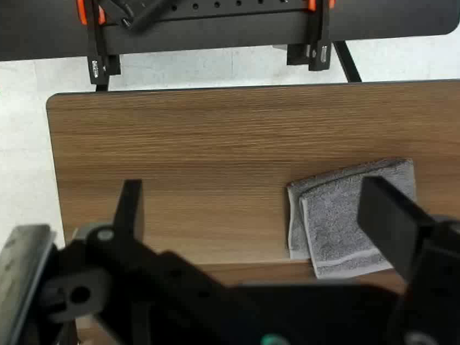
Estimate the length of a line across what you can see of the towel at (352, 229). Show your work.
Actual size ~ 17.0 cm
Endpoints: (347, 168), (357, 276)
Size in the image = sqrt((357 - 347)**2 + (276 - 168)**2) = 108 px
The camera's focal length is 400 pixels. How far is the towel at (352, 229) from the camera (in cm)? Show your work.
Distance = focal length * actual size / size in the image = 400 * 17.0 / 108 = 63.0 cm
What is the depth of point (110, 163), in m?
0.584
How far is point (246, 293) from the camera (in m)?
0.089
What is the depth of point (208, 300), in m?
0.081
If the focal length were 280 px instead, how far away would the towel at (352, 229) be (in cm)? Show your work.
Distance = focal length * actual size / size in the image = 280 * 17.0 / 108 = 44.1 cm
